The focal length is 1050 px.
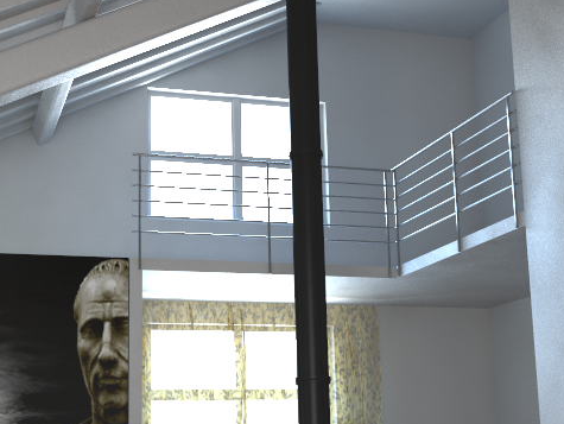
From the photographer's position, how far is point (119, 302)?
9.07 m

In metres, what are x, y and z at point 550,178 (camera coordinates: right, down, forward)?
(1.91, -0.23, 7.54)

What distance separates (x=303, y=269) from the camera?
24.2 feet

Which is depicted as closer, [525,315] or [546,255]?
[546,255]

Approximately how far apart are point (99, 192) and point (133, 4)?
3332 mm

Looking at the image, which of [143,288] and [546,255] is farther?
[143,288]

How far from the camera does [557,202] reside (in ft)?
24.4

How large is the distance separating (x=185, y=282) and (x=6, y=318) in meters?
1.80

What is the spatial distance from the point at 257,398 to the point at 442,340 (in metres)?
5.11

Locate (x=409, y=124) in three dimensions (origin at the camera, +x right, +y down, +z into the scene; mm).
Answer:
(1477, -1020, 12315)

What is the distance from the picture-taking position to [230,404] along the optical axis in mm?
15427

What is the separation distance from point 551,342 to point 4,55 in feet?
14.5

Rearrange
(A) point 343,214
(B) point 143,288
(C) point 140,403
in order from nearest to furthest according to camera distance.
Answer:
(C) point 140,403 < (B) point 143,288 < (A) point 343,214

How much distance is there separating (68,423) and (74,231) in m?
2.63

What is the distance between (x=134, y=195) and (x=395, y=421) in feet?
12.2

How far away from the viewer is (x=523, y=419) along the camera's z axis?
443 inches

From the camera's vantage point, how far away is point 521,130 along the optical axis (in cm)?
794

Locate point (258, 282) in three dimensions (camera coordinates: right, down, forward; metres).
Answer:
(-0.23, 0.66, 9.94)

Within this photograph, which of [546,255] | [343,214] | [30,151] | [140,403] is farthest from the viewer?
[343,214]

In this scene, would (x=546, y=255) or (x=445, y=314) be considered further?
(x=445, y=314)

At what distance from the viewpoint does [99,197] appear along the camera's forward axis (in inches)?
431

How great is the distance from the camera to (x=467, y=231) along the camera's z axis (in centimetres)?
1223

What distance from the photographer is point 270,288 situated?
33.8 ft
